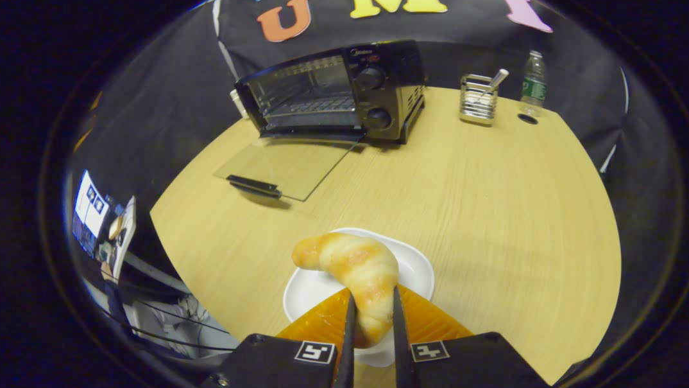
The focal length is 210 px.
Depth reading at the golden croissant at (351,272)?

0.13 metres from the camera.

Tell me how far into the scene point (405,138) sits, measured from the camera.

About 0.33 metres.

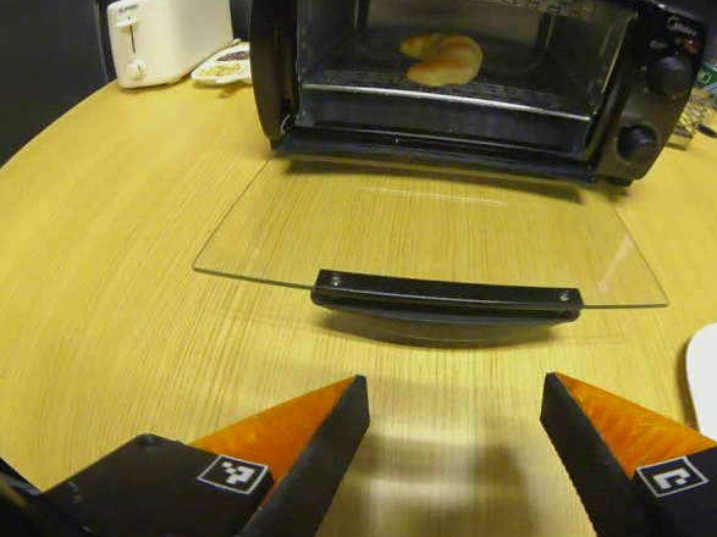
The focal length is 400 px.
Depth reading at the snack dish at (222,65)?

0.44 metres from the camera.

Tell me how far into the scene the white toaster at (169,28) sits, measured from the camera.

About 0.37 metres.

